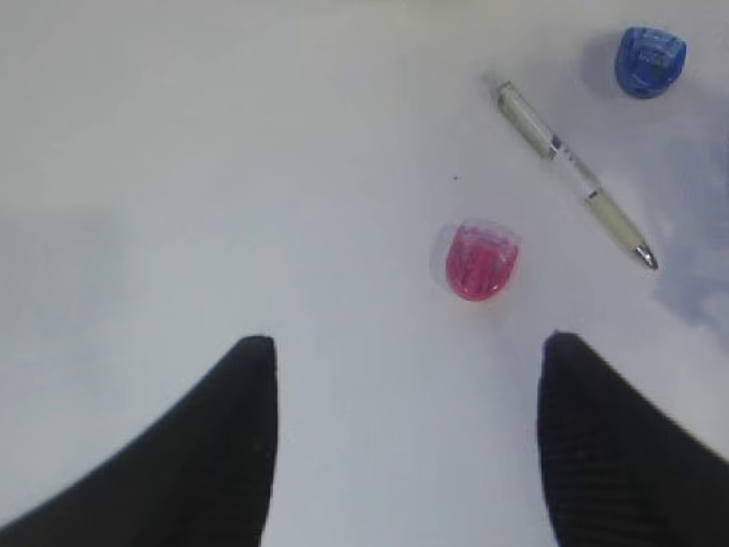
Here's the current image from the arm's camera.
**How wide does the hand have to open to take the blue sharpener @ (648, 62) (centimetres)?**
3.9 cm

**Straight-line distance, the blue sharpener @ (648, 62) to the pink pencil sharpener @ (481, 261) (centimetres)?**
15.5 cm

